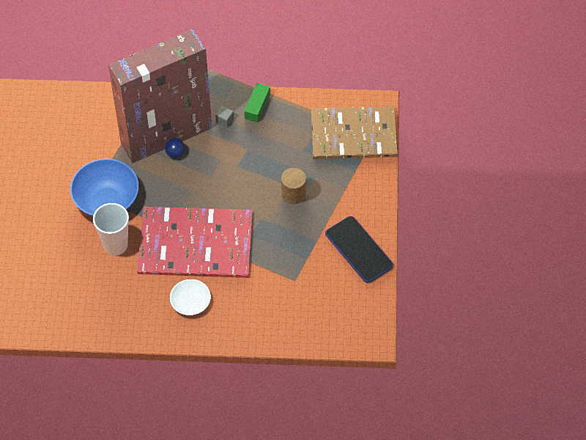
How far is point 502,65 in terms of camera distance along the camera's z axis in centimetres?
489.0

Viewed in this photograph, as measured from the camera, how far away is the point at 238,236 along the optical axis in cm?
355.9

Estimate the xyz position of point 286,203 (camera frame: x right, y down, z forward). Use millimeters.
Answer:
(-13, -34, 3612)

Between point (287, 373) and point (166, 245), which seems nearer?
point (166, 245)

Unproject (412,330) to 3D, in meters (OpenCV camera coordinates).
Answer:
(0.307, 0.283, 4.458)

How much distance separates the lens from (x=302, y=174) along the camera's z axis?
357.6 cm

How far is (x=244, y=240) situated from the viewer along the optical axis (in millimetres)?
3554

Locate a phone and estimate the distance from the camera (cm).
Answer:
(359, 249), 354.5 cm

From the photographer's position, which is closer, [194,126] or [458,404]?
[194,126]

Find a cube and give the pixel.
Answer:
[224,116]

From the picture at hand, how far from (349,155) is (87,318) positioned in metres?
0.65

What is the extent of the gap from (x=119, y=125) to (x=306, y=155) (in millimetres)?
399

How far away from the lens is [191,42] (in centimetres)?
347.6

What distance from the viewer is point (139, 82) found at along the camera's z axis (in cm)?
344.7

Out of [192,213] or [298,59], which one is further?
[298,59]

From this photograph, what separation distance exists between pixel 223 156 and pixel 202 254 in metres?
0.25

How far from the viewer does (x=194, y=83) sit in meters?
3.54

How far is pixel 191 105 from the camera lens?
3601mm

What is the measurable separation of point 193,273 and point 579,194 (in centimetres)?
151.8
